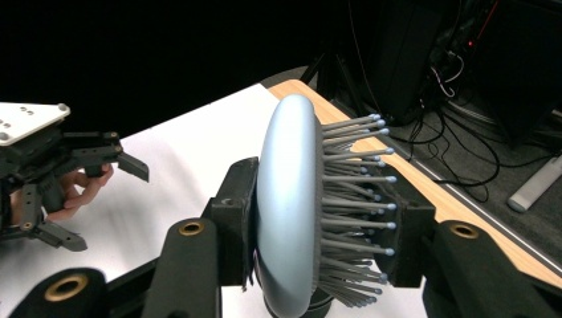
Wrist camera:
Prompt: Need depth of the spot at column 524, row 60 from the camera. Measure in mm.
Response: 1203

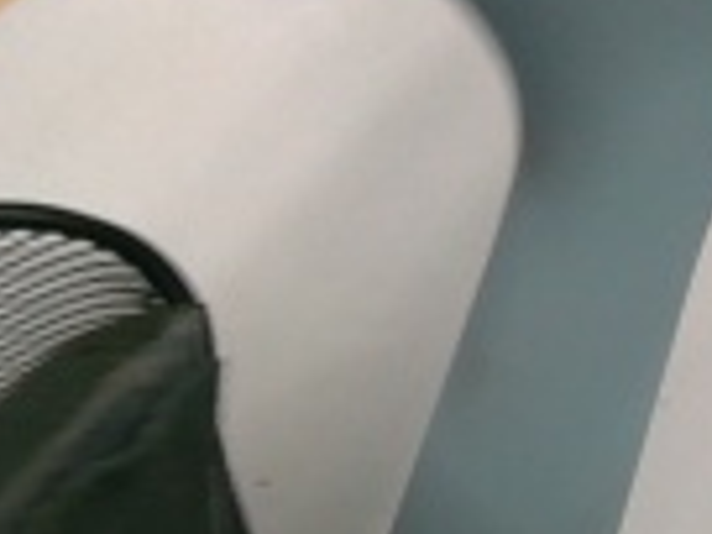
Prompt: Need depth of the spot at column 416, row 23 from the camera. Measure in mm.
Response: 415

